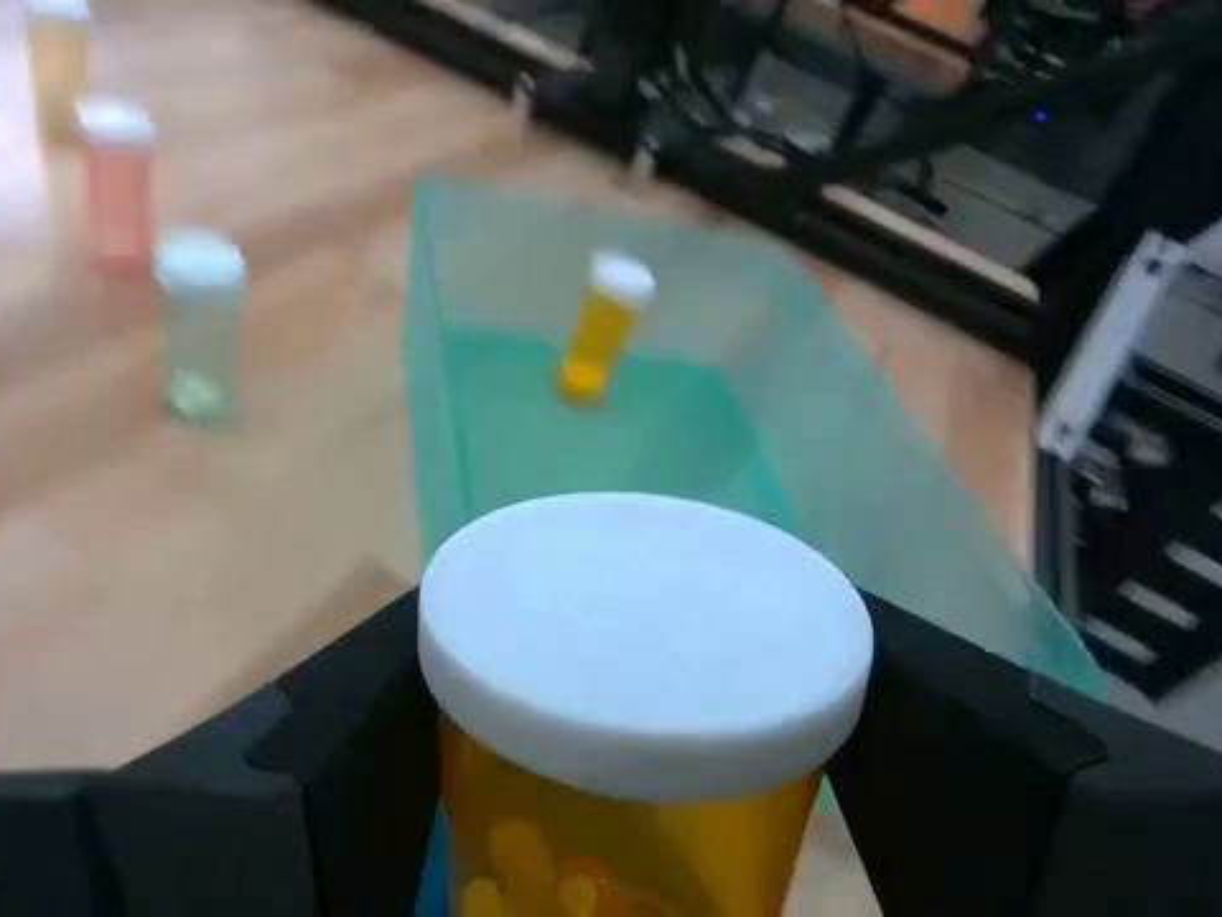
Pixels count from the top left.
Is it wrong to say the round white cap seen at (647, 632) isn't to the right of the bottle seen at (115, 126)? yes
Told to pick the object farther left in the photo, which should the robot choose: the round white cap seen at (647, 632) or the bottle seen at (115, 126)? the bottle
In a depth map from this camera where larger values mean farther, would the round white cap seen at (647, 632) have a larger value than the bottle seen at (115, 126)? no
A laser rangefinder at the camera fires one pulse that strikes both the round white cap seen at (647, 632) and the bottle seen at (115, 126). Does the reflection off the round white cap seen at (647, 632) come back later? no
